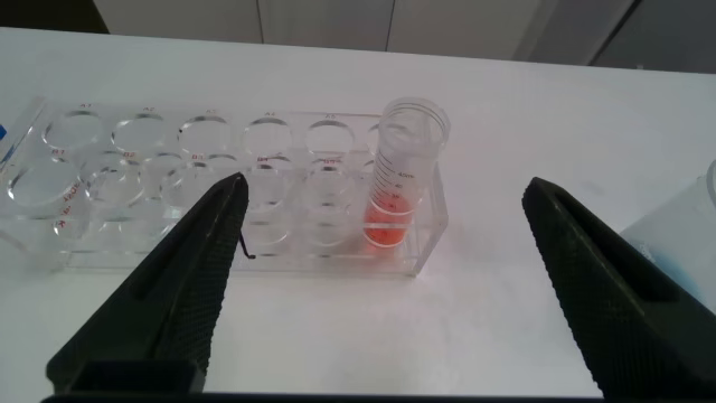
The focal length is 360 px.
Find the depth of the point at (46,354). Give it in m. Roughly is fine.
0.20
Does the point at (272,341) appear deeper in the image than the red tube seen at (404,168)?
yes
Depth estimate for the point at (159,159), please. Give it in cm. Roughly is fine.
20
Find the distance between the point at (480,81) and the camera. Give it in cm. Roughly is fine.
36
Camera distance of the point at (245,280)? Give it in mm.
235
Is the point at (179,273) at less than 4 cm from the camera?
no
